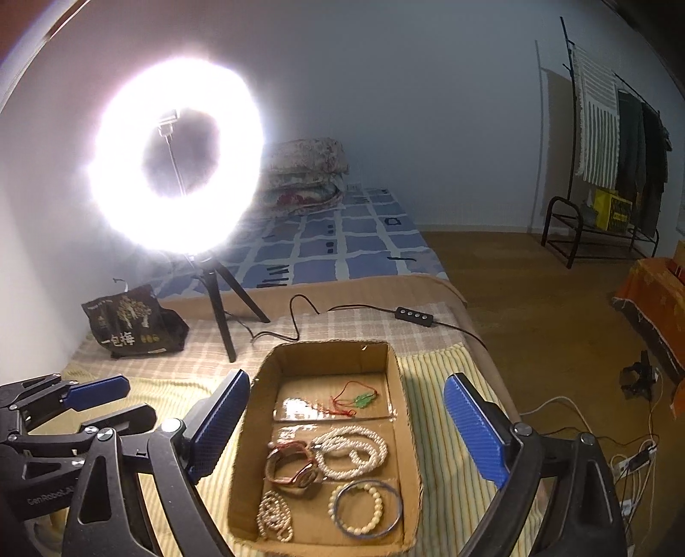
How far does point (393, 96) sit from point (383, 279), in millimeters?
Estimated: 1288 millimeters.
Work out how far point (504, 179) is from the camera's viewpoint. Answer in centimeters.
Depth: 143.7 centimeters.
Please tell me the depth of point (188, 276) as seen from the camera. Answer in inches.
29.1 inches from the camera.
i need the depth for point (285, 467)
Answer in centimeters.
Roughly 26.1 centimeters.
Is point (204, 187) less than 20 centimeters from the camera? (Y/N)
N
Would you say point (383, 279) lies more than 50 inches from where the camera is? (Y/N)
N
